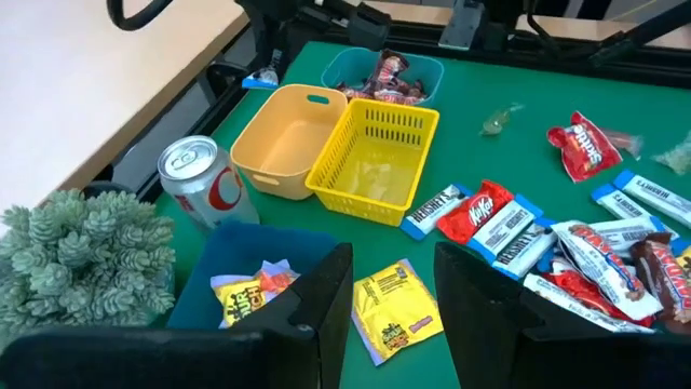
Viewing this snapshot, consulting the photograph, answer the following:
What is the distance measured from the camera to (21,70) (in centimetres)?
63.7

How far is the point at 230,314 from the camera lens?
0.31 m

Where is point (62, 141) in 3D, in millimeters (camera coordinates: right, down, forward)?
(-417, -83, 503)

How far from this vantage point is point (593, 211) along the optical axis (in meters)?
0.38

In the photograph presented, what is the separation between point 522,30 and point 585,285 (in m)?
0.45

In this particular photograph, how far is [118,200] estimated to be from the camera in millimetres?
288

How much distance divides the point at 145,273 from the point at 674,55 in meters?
0.73

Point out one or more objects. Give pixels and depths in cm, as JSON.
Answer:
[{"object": "yellow candy", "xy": [394, 313], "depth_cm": 32.4}, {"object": "blue bin", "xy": [232, 246], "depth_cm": 35.0}]

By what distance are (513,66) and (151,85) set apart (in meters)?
0.58

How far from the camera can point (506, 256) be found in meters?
0.35

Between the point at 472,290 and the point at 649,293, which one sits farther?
the point at 649,293

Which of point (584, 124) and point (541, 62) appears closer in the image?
point (584, 124)

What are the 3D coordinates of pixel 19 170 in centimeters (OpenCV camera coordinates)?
(-44.8, -3.8, 47.2)

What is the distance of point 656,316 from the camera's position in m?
0.30

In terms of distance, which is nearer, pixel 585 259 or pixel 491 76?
pixel 585 259

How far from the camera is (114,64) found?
619 mm

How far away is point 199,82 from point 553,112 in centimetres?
55.6

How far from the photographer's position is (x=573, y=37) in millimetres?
588
